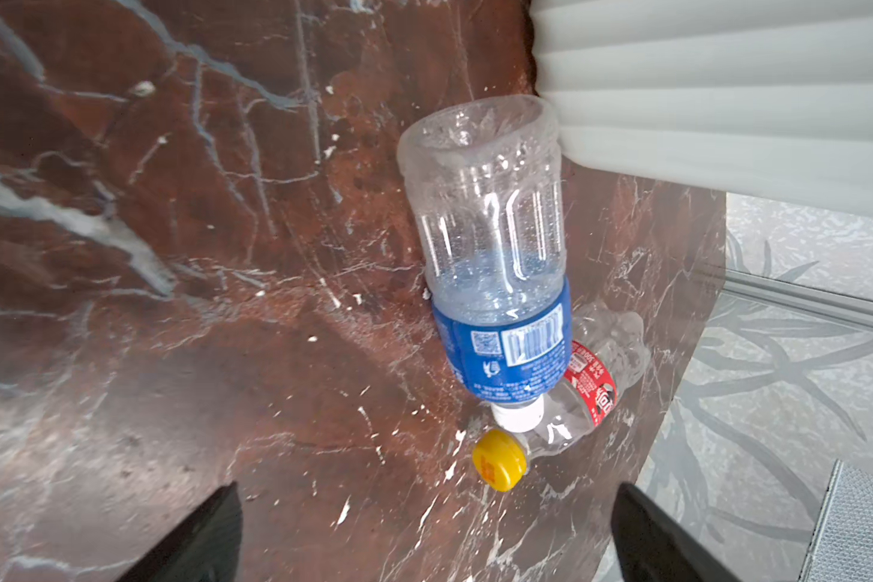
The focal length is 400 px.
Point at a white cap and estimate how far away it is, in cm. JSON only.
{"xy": [516, 417], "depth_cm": 22.1}
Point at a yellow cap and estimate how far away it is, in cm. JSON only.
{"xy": [500, 459], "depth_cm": 22.8}
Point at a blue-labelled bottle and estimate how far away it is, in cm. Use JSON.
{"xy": [480, 159], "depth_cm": 14.2}
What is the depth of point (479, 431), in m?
0.28
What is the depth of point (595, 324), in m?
0.29
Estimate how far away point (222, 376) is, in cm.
14.8
